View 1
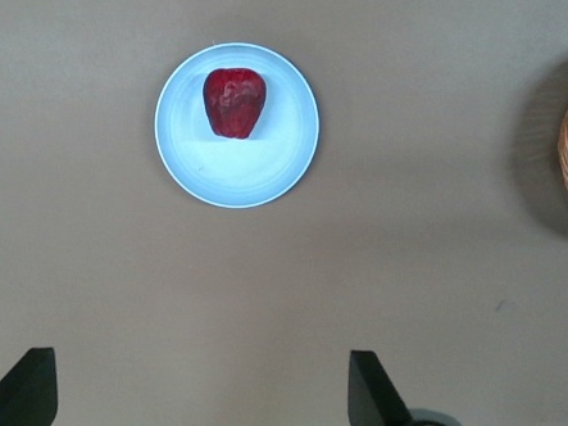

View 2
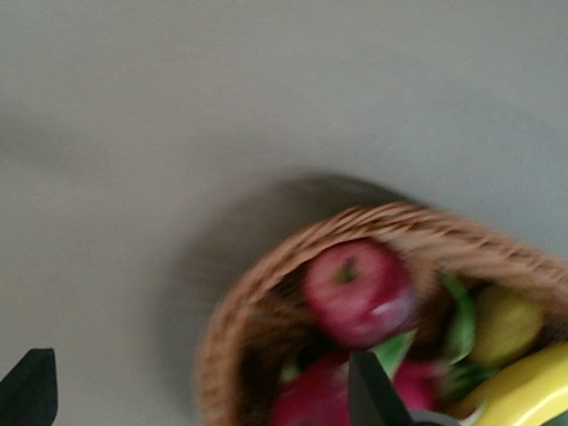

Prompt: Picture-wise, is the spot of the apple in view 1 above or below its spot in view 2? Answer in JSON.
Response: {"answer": "above"}

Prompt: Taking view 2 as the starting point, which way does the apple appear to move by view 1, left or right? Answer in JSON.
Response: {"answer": "left"}

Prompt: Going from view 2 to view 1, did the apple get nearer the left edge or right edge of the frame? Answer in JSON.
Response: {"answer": "left edge"}

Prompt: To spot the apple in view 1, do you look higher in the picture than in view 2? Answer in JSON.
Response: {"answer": "yes"}

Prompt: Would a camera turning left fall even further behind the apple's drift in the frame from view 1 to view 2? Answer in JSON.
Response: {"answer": "yes"}

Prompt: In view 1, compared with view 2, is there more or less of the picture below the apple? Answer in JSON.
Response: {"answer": "more"}

